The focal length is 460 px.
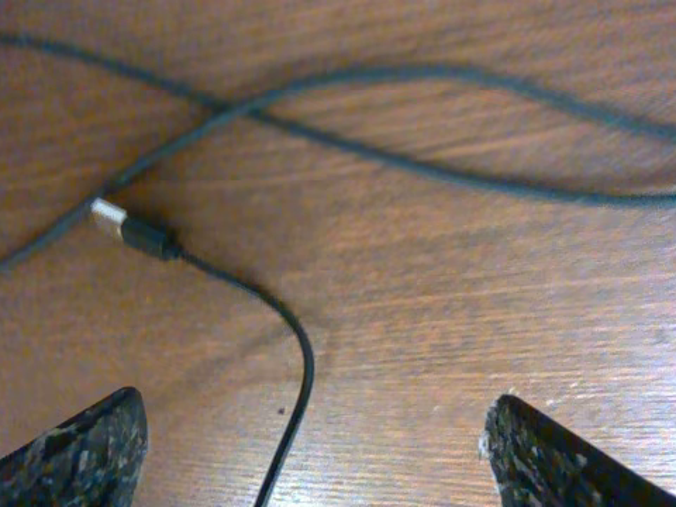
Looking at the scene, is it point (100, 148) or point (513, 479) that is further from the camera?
point (100, 148)

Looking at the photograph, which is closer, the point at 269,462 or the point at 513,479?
the point at 513,479

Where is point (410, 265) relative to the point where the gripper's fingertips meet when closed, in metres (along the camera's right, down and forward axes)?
(0.027, -0.030, 0.056)

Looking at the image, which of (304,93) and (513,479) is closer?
(513,479)

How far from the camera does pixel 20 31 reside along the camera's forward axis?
0.167 m

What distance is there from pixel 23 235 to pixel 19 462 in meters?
0.148

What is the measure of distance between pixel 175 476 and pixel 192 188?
0.115 metres

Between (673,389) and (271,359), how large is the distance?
12.9 cm

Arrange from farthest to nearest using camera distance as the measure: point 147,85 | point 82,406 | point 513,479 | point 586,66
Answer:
point 82,406, point 147,85, point 586,66, point 513,479

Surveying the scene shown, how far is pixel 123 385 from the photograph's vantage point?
179 mm

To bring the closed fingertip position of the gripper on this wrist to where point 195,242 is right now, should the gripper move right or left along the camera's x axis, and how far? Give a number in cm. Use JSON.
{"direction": "left", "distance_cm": 4.9}

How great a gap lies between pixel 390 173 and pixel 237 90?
5.9cm

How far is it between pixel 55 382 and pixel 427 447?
0.494 feet

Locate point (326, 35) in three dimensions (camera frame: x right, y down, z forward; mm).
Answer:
(-4, -70, 147)

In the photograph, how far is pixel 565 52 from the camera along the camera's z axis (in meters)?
0.134

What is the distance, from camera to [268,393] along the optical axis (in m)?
0.167

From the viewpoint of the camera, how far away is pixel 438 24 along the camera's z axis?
0.140 m

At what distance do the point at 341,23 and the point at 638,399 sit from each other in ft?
0.494

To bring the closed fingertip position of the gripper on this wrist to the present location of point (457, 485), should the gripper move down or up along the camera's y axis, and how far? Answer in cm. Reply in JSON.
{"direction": "down", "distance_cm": 4.6}

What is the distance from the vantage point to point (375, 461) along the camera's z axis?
16.3cm

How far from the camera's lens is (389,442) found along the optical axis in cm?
16.1

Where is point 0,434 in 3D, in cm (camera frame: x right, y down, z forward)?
(-14.7, 7.9, 19.4)

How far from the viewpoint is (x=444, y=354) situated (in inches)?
6.02

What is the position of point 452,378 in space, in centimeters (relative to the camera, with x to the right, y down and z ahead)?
(3.8, 4.2, 15.3)

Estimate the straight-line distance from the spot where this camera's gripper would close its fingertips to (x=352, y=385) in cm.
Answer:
6.7

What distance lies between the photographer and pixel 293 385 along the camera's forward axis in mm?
165

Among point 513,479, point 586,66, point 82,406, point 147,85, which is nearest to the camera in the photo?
point 513,479
